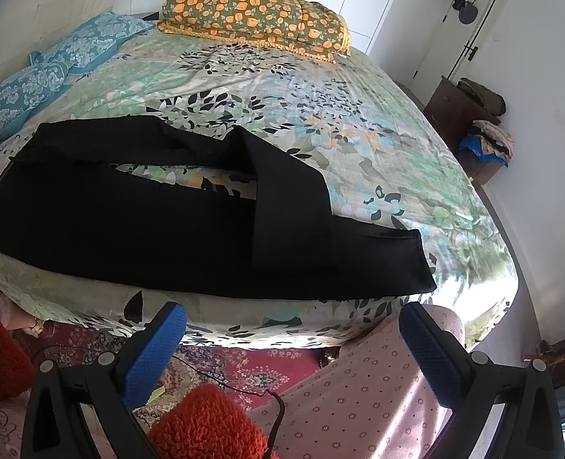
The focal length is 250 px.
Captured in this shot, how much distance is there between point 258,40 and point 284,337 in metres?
1.228

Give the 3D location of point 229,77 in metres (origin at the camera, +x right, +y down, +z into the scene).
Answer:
(-0.174, -0.487, 0.691)

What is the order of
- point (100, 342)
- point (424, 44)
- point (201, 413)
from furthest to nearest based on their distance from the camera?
point (424, 44) → point (100, 342) → point (201, 413)

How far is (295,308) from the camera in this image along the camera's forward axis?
0.322 m

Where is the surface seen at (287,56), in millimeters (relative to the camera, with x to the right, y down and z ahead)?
(14, -760, 918)

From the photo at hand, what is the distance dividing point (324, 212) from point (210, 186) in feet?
0.645

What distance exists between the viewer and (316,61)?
0.963 m

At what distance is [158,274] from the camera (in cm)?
29.6

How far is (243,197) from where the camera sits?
1.357ft

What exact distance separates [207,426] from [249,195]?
355mm

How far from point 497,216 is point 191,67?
7.297 ft

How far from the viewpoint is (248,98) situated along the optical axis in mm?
627

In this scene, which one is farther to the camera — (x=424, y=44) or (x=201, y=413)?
(x=424, y=44)

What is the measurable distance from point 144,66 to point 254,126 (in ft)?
1.942

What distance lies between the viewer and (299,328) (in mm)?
329

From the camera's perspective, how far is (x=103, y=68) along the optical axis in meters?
0.642

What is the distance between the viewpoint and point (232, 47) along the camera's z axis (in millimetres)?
903

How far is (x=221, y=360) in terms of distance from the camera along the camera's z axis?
638mm

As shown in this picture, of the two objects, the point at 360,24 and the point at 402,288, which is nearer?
the point at 402,288

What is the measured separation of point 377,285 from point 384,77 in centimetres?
121.7

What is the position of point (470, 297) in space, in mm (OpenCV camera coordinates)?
(385, 139, 395)

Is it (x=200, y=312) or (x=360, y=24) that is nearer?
(x=200, y=312)

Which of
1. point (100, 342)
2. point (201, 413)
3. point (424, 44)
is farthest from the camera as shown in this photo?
point (424, 44)
